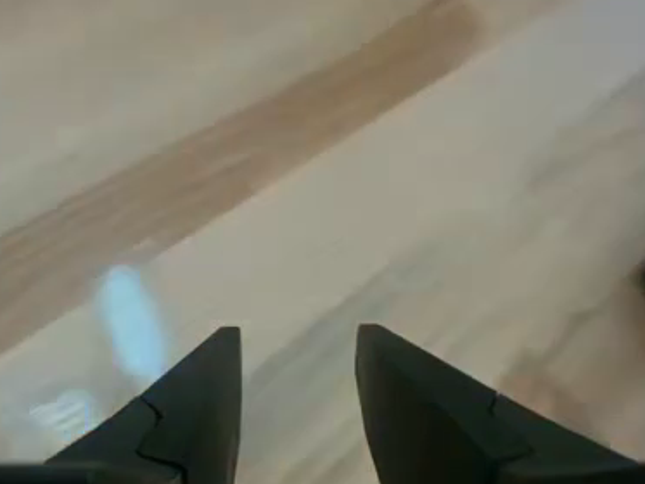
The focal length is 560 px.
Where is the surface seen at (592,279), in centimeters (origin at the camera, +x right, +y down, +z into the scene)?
(9.3, 1.3, 20.6)

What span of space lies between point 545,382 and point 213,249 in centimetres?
11.3

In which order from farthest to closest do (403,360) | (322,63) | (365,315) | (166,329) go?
(322,63) > (365,315) > (166,329) > (403,360)

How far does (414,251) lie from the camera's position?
0.188 m

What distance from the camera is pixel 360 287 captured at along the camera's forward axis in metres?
0.177

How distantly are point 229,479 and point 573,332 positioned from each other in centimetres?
14.7

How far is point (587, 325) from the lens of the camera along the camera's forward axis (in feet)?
0.651

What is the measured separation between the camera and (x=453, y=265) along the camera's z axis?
0.191m

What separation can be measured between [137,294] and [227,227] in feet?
0.112

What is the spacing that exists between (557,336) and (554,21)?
137mm

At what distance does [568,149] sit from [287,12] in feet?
0.386

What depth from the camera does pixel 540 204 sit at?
0.211m

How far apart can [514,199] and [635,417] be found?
3.17 inches

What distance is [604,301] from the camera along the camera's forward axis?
20.4 cm

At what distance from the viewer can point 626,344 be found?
0.201 metres

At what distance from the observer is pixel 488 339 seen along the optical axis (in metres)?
0.185

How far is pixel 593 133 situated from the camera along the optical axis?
23.2 cm

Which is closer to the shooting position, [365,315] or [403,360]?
[403,360]

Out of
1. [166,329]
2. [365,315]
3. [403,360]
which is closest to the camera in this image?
[403,360]

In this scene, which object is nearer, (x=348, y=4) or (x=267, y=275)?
(x=267, y=275)

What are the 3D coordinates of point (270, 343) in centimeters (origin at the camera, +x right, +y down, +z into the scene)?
(-1.6, 2.9, 16.2)

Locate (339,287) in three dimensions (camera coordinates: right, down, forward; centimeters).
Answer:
(0.5, 1.4, 17.5)

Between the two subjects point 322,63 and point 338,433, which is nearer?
point 338,433
